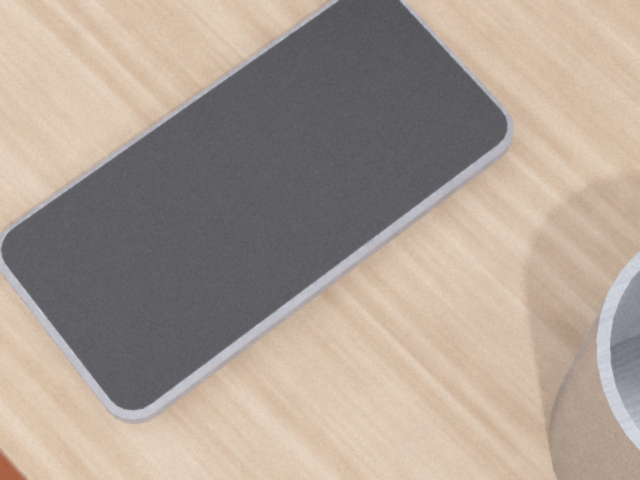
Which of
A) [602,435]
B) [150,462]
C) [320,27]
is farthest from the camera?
[320,27]

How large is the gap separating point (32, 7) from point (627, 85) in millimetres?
180

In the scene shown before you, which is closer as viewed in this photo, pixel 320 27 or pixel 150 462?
pixel 150 462

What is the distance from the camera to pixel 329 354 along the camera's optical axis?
1.450ft

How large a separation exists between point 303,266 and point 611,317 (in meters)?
0.11

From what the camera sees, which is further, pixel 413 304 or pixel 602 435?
pixel 413 304

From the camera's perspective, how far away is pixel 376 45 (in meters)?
0.47

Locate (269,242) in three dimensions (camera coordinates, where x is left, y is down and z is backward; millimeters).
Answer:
(14, 1, -445)

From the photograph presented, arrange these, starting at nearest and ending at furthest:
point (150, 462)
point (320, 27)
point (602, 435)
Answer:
point (602, 435), point (150, 462), point (320, 27)

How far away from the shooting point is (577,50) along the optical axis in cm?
47.7

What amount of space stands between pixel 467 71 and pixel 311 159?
54 millimetres

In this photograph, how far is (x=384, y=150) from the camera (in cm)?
45.6

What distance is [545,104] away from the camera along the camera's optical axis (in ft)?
1.54

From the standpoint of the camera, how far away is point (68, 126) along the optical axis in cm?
46.7

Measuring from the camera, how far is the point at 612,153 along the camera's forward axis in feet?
1.52

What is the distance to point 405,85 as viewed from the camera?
1.520 ft

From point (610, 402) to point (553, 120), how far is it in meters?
0.13

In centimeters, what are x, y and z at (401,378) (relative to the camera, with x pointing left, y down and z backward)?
(-2.2, 3.8, -44.0)

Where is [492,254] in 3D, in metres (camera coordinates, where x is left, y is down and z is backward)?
(-0.049, 0.004, -0.453)

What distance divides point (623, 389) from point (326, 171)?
0.10m

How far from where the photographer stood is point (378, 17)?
47.1cm
